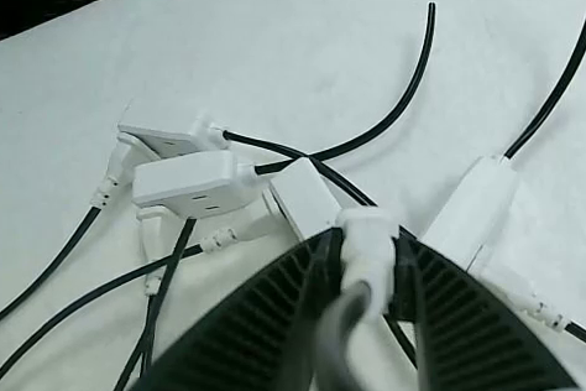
Q: A person stands in front of the camera, facing it. Which of their hands, left or right, is nearer to the long white plug?
A: left
Q: Suppose another picture is butted against this photo's right edge. Is the white outlet block at pixel <195, 183> nearer that shared border than the opposite edge?
A: no
Q: Is the white outlet block at pixel <195, 183>'s pixel column index in the image lower than the long white plug's?
A: yes
